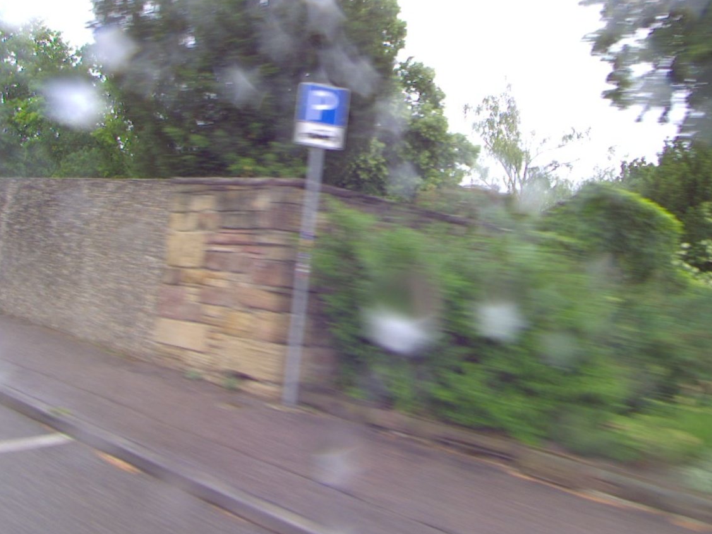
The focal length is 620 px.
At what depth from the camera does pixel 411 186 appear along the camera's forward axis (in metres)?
21.6

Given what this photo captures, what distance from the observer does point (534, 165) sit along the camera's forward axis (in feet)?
142

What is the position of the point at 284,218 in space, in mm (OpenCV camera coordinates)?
(-724, -467, 6286)

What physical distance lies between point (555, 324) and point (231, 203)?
3576 mm

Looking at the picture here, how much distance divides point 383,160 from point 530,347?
694 inches

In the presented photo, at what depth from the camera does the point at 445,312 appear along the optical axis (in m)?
5.65

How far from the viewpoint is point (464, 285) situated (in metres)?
5.61

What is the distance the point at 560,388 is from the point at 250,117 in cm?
583

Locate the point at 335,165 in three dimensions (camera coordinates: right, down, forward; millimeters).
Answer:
(-341, -1607, 10204)

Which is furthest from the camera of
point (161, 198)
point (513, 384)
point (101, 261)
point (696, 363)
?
point (101, 261)

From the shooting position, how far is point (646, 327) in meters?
6.90

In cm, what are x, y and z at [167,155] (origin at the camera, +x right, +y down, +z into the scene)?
(-306, -174, 1008)

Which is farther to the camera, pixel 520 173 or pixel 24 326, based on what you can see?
pixel 520 173

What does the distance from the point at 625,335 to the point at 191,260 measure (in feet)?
15.9

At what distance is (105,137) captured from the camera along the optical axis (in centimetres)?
2386

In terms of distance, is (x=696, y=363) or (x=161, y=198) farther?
(x=161, y=198)

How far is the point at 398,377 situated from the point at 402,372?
7cm

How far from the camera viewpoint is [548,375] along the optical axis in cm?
544

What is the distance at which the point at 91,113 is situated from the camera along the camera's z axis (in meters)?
24.1

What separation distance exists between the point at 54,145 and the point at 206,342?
2147 cm

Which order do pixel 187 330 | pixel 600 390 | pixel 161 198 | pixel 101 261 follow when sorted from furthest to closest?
pixel 101 261
pixel 161 198
pixel 187 330
pixel 600 390

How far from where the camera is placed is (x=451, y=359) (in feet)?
18.8
